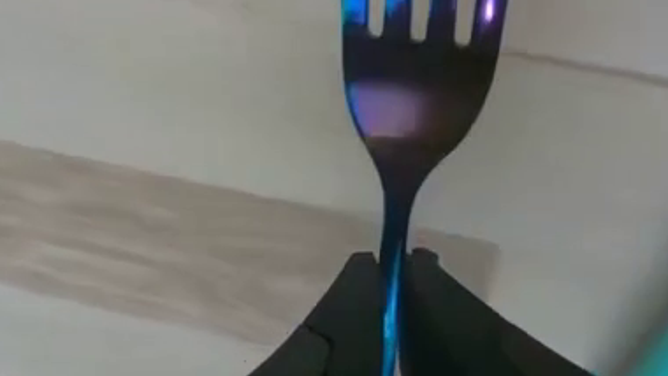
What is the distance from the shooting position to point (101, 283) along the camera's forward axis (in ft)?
0.524

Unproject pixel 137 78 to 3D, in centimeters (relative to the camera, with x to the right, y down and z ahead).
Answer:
(-4.5, -2.5, 13.1)

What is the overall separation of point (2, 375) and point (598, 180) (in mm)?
187

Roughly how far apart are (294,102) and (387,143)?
0.030m

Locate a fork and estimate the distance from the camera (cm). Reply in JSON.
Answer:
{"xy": [415, 88], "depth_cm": 10.3}

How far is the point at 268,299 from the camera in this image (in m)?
0.150

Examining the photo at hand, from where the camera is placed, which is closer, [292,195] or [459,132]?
[459,132]

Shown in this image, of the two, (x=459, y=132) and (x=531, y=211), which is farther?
(x=531, y=211)

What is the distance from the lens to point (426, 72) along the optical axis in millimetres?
102

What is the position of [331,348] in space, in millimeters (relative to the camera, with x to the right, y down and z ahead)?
(0, 19, 68)

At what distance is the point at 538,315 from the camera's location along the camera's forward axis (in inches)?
5.36

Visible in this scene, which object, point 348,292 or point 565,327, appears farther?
point 565,327

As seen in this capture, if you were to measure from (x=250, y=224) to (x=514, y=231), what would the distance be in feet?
0.205

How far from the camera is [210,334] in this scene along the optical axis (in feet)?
0.524

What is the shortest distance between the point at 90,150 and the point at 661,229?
13.4 centimetres

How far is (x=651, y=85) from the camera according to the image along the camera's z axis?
0.362ft

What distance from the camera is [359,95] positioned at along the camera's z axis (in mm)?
104

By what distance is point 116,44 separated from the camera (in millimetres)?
129
